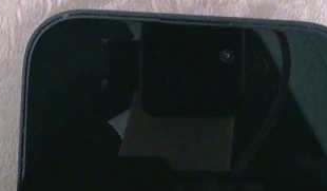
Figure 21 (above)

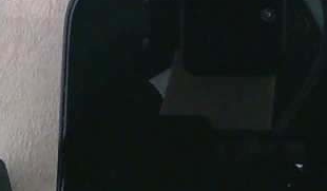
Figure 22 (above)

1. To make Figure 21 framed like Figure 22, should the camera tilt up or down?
down
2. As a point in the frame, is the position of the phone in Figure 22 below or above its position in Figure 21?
above
